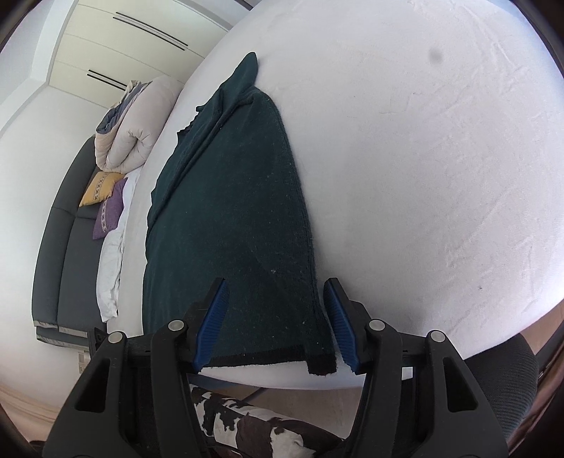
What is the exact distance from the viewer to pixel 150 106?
1.245m

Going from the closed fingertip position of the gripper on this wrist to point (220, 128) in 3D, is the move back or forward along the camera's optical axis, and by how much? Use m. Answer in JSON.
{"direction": "forward", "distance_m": 0.193}

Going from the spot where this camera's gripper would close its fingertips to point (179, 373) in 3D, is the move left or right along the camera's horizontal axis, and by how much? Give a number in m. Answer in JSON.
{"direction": "left", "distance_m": 0.031}

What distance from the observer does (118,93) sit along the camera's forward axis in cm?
233.2

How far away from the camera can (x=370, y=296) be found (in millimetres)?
101

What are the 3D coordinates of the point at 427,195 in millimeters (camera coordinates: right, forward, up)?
(74, 89, 17)

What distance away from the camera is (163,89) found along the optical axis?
1.347 m

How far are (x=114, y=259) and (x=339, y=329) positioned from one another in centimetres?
147.2

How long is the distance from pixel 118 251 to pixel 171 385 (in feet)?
4.832

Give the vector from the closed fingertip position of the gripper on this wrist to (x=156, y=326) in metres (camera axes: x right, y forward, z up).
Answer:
(-0.230, 0.210, -0.145)

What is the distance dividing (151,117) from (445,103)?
5.559ft

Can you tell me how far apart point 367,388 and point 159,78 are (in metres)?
2.212

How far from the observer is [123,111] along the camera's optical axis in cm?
120.3

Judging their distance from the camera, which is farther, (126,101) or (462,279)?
(126,101)

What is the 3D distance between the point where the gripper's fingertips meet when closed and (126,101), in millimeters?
1994

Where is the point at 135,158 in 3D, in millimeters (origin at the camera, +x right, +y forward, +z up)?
(-1127, 1412, 574)

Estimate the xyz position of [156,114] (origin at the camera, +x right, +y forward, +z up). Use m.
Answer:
(-0.886, 1.263, 0.855)

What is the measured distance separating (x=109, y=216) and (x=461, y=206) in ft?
6.238

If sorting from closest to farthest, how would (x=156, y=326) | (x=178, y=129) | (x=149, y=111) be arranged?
1. (x=156, y=326)
2. (x=178, y=129)
3. (x=149, y=111)

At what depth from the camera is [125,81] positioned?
220.2 cm

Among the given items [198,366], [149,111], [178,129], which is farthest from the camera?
[149,111]

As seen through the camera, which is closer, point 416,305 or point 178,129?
point 416,305

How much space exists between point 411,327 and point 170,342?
0.339ft

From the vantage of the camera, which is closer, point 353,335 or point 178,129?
point 353,335

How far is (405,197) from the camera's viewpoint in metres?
0.098

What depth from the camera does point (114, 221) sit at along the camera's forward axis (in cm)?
133.8

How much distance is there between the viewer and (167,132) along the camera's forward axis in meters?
1.007
